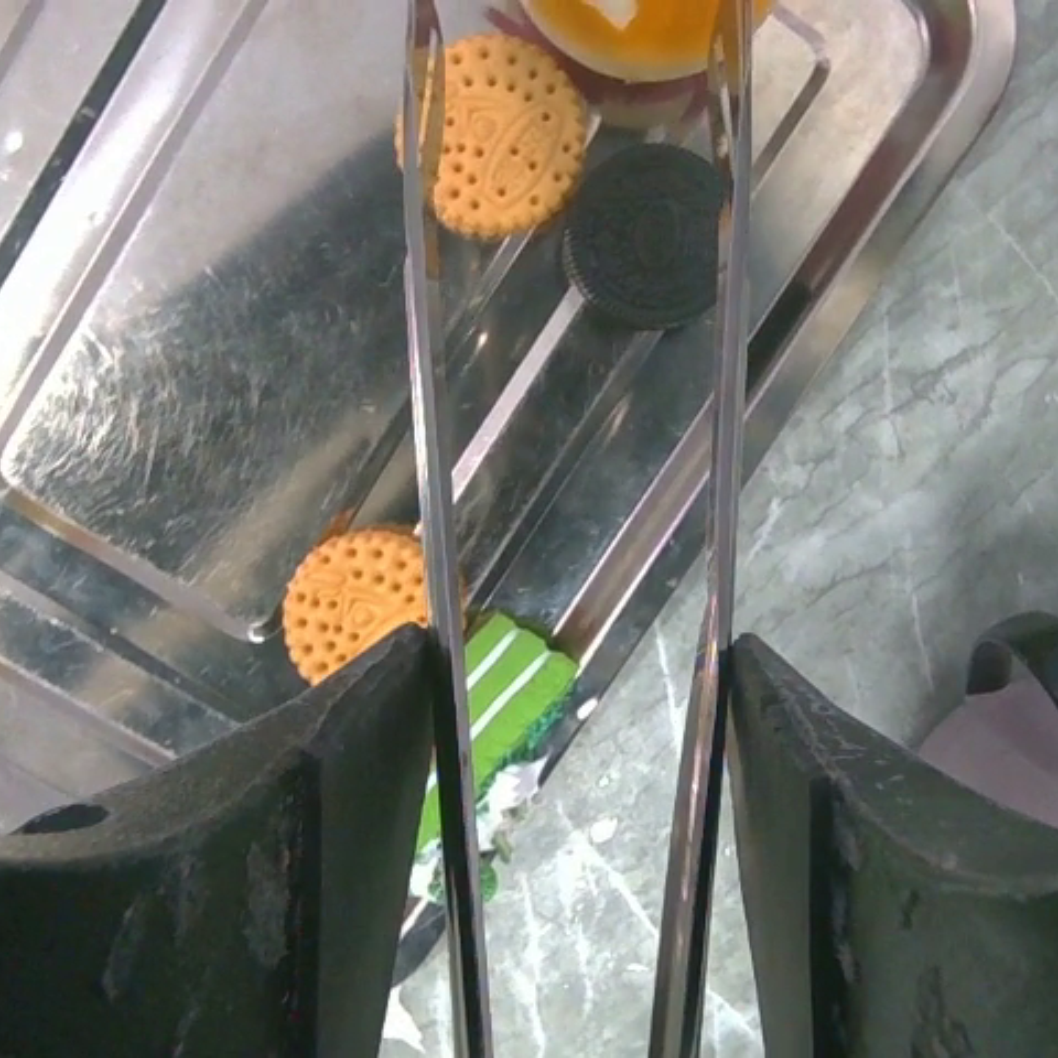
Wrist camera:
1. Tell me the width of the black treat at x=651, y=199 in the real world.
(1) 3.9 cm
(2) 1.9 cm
1
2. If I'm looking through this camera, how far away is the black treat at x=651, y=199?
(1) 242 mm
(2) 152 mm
1
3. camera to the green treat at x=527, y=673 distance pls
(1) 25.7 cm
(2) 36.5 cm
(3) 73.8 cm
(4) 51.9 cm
1
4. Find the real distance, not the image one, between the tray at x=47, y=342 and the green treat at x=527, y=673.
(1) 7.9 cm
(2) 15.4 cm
2
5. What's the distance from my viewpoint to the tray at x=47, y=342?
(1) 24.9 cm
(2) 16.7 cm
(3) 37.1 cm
1
